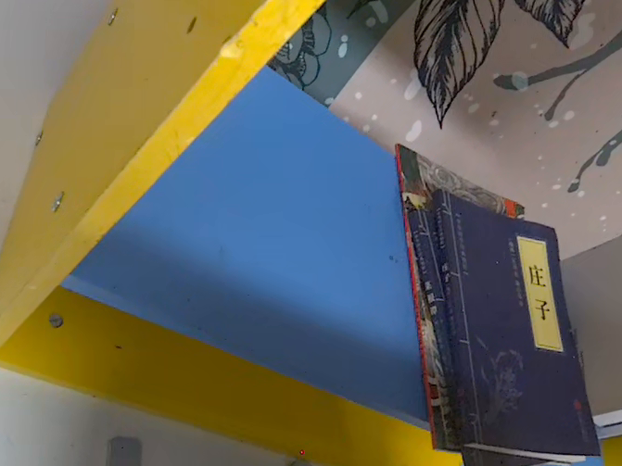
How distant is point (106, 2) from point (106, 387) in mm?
331

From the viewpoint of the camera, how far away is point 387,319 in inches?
16.98

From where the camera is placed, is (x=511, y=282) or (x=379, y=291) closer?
(x=379, y=291)

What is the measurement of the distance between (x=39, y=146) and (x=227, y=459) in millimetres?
256

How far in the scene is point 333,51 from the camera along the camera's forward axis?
0.72 m

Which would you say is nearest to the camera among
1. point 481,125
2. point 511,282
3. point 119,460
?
point 119,460

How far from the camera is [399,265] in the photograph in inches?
18.20

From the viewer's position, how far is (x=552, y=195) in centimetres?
90.3

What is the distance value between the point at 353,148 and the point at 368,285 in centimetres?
10.5

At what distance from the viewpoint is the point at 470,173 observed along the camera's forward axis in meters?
0.87

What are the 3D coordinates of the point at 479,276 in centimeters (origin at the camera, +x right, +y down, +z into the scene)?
(12.8, 3.3, 47.7)

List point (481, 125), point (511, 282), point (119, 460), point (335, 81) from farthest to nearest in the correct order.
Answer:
point (481, 125) > point (335, 81) > point (511, 282) > point (119, 460)

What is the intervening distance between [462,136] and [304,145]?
435 millimetres

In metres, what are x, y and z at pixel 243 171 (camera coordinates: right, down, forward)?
(-0.042, -0.034, 0.395)

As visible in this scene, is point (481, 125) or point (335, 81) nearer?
point (335, 81)

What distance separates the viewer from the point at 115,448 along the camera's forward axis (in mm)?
414

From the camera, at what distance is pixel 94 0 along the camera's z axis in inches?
22.41

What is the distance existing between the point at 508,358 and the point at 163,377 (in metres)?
0.25

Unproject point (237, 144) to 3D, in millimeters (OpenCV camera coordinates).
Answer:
(-46, -51, 402)

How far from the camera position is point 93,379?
0.42 m

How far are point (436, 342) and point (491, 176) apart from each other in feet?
1.59

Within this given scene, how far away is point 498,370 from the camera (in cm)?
44.5
